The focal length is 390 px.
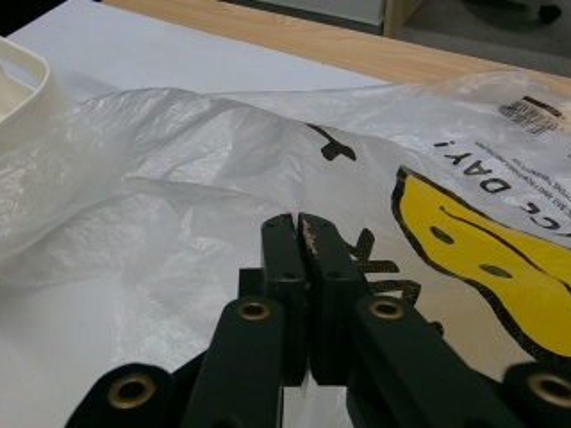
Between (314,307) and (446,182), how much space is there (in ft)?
0.72

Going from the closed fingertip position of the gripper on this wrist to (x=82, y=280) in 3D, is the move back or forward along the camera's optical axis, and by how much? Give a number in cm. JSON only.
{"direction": "forward", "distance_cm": 13.2}

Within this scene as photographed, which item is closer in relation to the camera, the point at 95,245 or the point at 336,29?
the point at 95,245

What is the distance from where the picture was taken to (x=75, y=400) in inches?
7.89

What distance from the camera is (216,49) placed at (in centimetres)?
40.3

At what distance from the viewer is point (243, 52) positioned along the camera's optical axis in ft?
1.29

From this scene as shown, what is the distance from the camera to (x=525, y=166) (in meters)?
0.27

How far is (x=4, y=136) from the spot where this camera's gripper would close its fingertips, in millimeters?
193

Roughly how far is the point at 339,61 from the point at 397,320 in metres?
0.38

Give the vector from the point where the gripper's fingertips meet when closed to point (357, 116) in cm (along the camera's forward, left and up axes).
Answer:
(20.4, -5.7, 8.5)

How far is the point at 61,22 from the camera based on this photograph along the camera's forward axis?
48.1 centimetres

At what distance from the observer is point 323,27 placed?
1.451 ft

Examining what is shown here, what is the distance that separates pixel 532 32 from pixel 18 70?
5.331 feet

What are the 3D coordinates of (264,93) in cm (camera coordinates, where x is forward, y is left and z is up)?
(34.4, 1.9, 10.7)

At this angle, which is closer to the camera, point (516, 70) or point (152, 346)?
point (152, 346)

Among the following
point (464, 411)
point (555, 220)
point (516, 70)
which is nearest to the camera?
point (464, 411)

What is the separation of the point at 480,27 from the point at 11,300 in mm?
1686

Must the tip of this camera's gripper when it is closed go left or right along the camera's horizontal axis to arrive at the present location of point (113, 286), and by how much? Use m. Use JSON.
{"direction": "left", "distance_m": 0.110}

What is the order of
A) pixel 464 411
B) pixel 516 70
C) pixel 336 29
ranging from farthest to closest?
pixel 336 29, pixel 516 70, pixel 464 411

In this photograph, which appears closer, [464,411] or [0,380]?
[464,411]

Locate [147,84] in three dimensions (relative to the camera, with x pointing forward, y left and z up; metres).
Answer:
(0.376, 0.138, 0.129)

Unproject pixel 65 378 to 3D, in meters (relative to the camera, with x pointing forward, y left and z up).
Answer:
(0.208, 0.124, -0.093)

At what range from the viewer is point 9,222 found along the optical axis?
22.3 centimetres

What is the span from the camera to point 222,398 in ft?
0.16

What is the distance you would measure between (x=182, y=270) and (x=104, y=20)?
397mm

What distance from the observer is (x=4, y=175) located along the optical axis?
0.21 metres

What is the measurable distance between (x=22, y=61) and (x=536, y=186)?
0.36 metres
